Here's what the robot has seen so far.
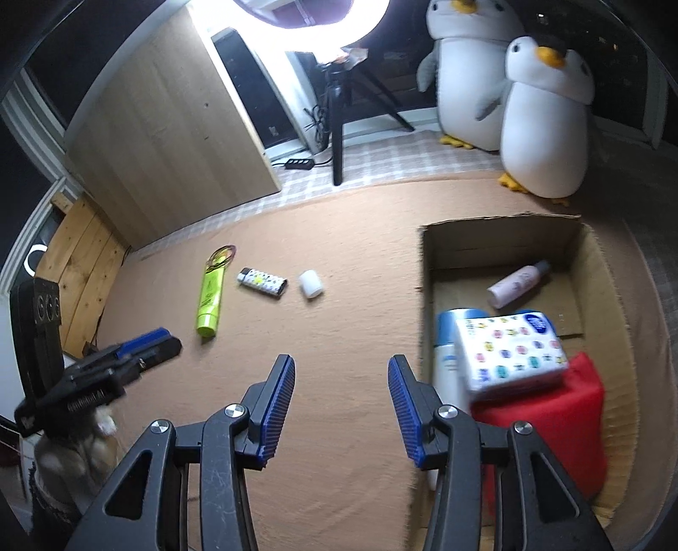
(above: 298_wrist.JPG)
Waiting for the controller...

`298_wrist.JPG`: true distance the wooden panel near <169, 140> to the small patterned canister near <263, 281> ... 14.1 inches
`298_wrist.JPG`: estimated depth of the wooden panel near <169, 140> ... 13.9 inches
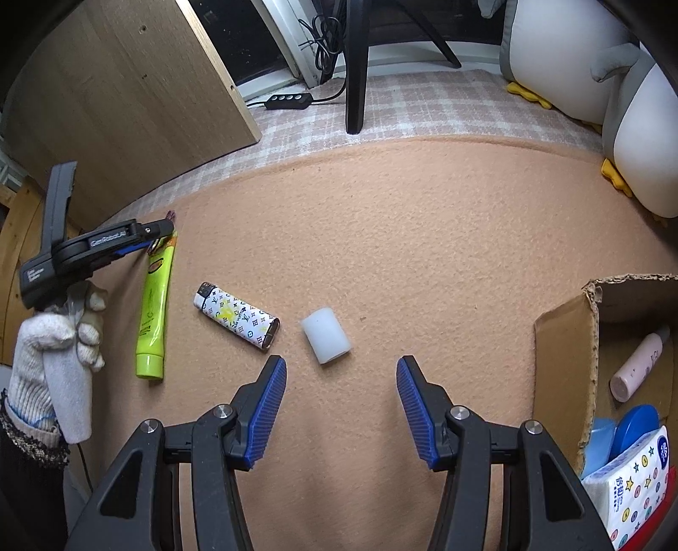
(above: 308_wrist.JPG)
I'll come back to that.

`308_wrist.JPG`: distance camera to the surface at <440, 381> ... 5.3 inches
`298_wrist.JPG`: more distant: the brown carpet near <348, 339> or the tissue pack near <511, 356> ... The brown carpet
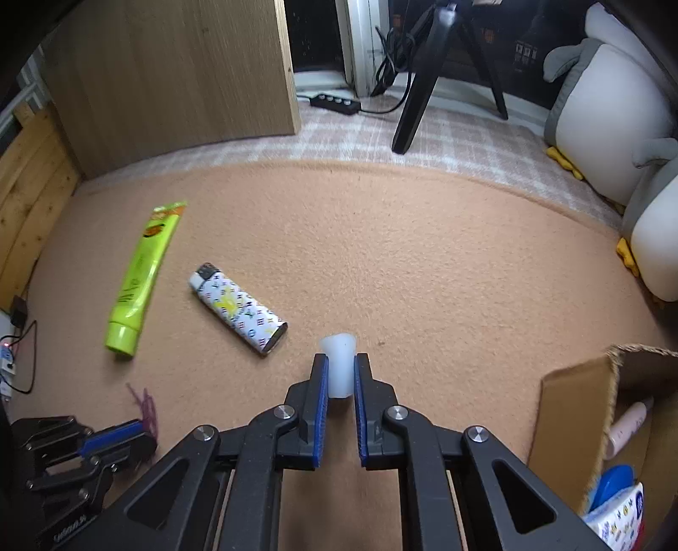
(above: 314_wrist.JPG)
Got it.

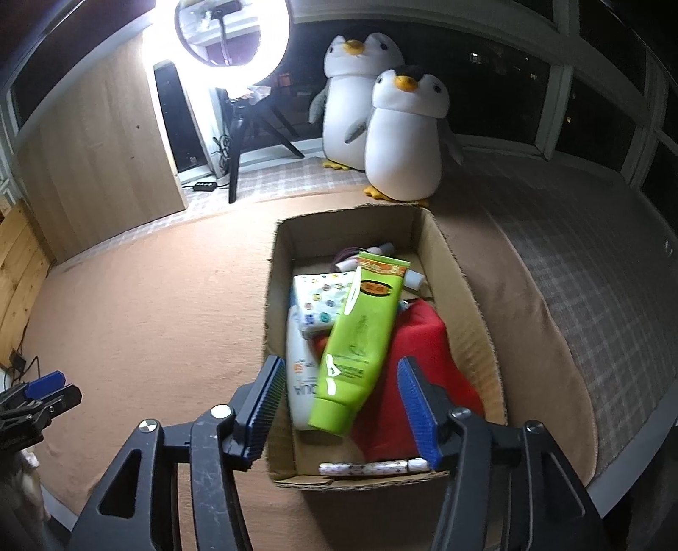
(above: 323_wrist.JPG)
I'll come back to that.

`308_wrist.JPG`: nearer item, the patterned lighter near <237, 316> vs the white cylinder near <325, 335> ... The white cylinder
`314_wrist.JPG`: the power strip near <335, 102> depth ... 10.0 inches
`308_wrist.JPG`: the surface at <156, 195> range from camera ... 11.7 inches
